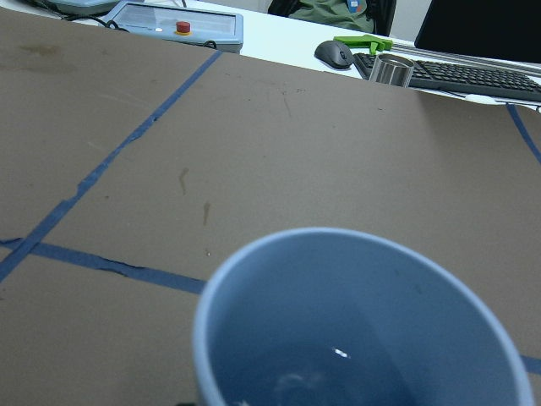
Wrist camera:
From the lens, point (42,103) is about 372 millimeters away.
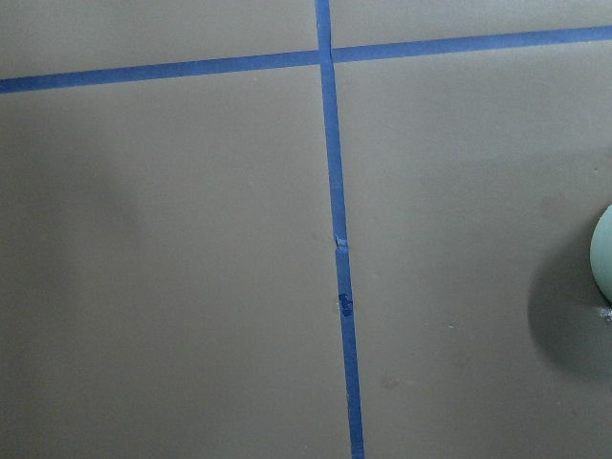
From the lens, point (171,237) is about 325 millimeters away.
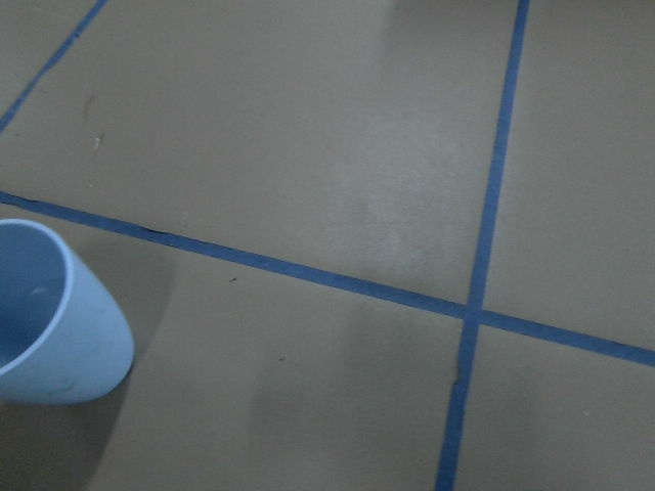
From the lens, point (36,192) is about 361 millimeters away.
